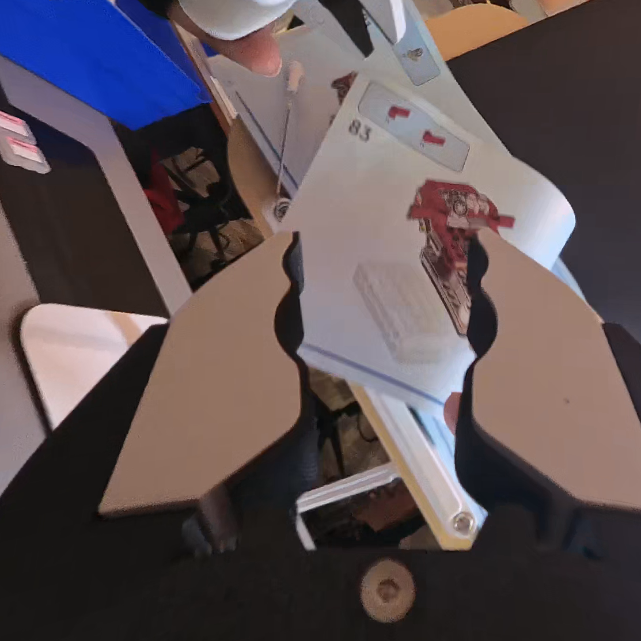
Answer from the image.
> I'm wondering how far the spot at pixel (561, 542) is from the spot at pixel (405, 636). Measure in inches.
Approximately 1 in
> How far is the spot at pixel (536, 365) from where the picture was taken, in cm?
Approximately 8 cm
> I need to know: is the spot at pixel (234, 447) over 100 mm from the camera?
Nope
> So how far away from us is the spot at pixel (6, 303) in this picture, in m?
Approximately 0.29 m
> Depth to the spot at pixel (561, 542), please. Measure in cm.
Approximately 6 cm
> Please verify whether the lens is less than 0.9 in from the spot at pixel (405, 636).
Nope
